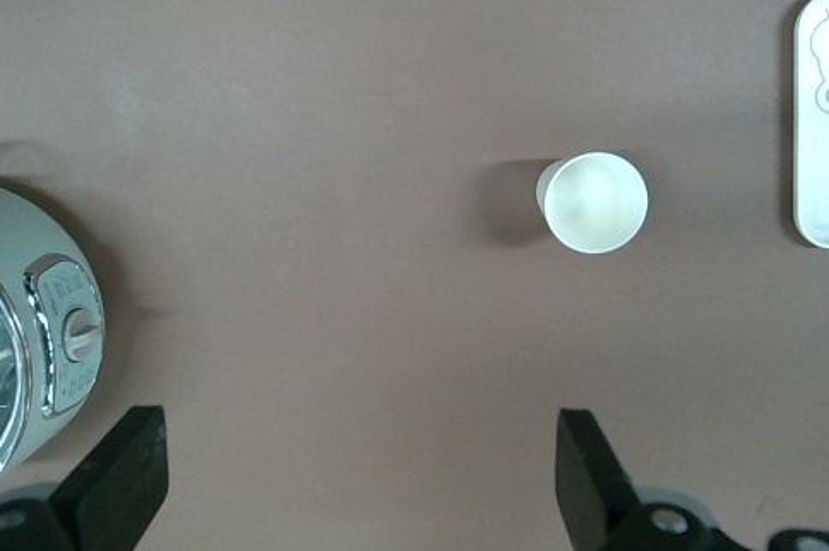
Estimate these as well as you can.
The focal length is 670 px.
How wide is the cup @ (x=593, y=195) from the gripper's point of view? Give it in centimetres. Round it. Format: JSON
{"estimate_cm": 8}

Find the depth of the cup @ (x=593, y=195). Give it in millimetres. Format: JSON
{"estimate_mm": 526}

